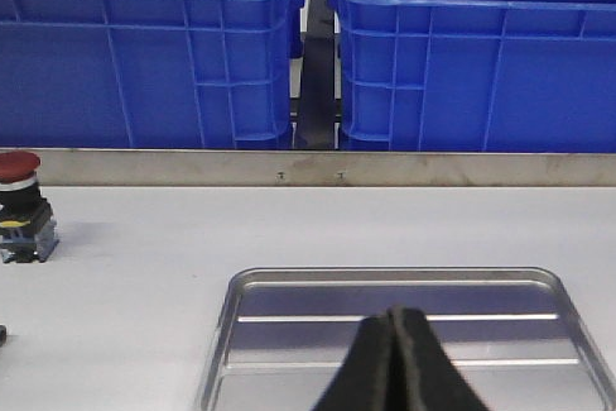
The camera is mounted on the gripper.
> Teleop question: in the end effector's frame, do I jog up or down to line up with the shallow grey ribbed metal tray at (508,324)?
down
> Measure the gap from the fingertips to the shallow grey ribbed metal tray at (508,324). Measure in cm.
roughly 32 centimetres
